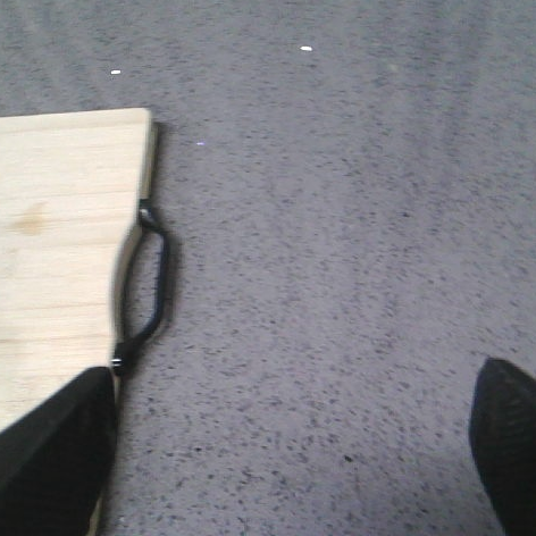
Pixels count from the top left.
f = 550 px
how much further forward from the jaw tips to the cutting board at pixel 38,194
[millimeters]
About 246 mm.

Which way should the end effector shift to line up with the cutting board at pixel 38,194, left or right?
Going by the photo, left.

